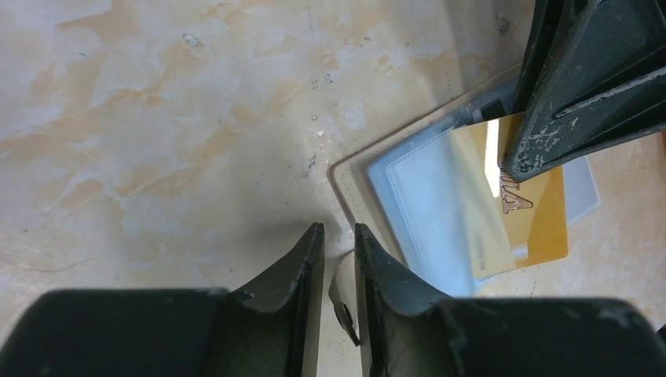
The camera's distance to pixel (1, 175) comes out to 4.4 inches.
Pixel (249, 227) sits 5.7 inches from the camera.
The depth at pixel (570, 285) is 9.1 inches.
In camera coordinates, pixel (524, 173) has a depth of 6.4 inches.
Pixel (34, 70) sits 4.5 inches from the camera.
Pixel (114, 138) sits 4.9 inches from the camera.
As the crow flies, pixel (570, 285) to pixel (249, 227) is 8.7 inches.
